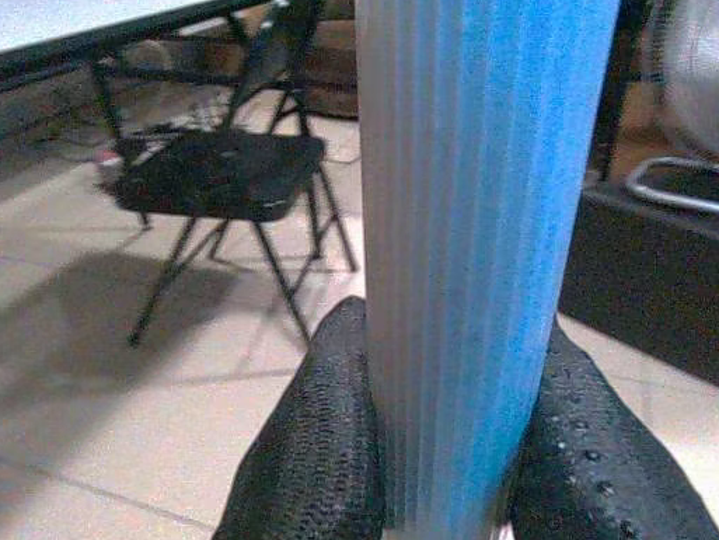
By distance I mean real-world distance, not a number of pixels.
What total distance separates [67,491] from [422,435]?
3.518 ft

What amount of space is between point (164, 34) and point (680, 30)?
0.867 m

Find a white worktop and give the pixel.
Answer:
[88,13]

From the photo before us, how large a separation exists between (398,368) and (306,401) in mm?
12

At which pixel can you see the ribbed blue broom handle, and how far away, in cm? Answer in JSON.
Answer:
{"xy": [482, 227], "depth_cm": 5.5}

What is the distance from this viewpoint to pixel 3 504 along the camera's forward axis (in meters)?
0.944

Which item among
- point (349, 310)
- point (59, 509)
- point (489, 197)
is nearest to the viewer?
point (489, 197)

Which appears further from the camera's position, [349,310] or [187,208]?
[187,208]

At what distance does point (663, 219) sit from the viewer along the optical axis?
1.037 metres

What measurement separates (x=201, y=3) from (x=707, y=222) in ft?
3.084

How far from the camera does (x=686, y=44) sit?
38.99 inches

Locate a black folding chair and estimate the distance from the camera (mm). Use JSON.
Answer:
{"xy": [224, 174], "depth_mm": 1037}

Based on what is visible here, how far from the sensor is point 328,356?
75 millimetres

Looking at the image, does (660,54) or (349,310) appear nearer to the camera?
(349,310)

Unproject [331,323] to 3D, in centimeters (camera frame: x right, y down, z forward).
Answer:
(-0.4, 0.8, 8.2)

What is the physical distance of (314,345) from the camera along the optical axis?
7.9cm

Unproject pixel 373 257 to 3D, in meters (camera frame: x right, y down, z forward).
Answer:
(0.001, -0.001, 0.062)

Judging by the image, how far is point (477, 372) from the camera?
6.0cm

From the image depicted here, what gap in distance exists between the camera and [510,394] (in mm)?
62

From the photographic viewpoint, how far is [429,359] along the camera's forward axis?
0.061m
